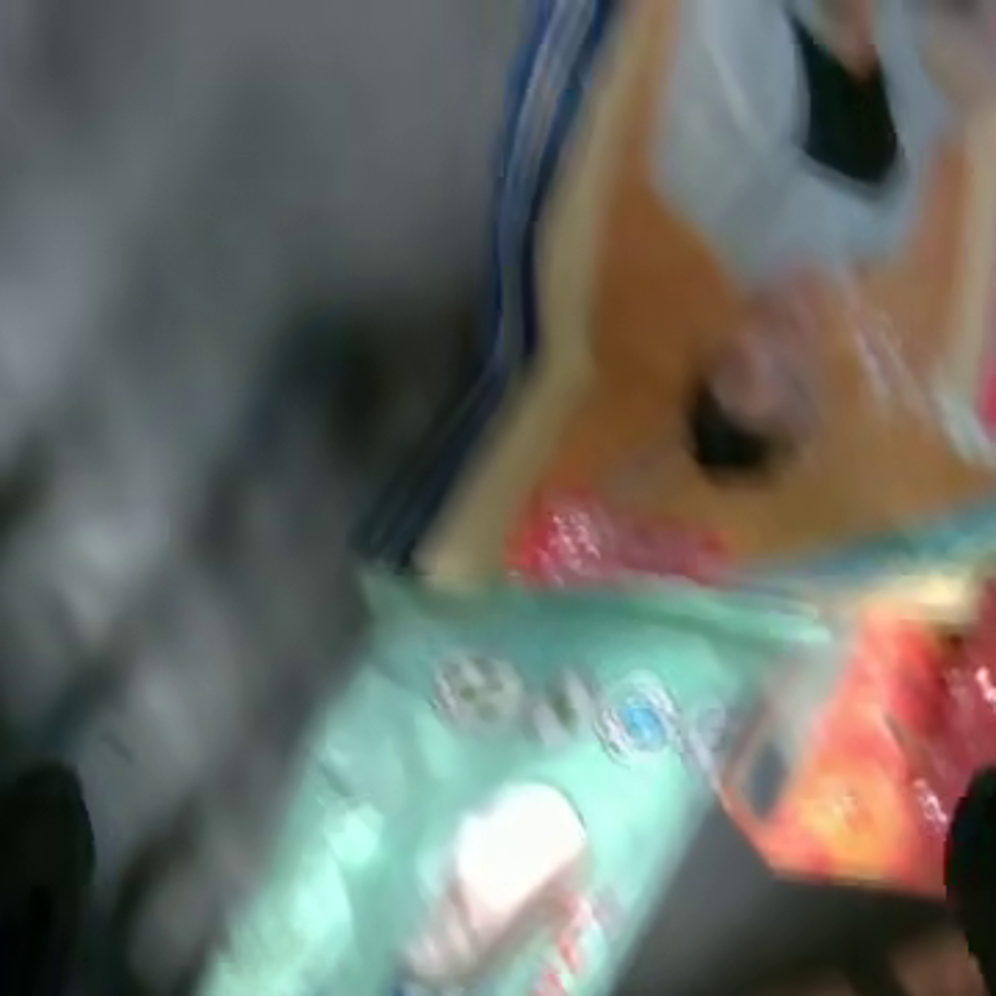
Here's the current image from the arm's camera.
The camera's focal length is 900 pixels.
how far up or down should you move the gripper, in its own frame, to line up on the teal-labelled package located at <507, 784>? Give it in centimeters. down: 3.4 centimeters
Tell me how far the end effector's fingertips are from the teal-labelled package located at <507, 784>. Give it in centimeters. about 5.3 centimeters
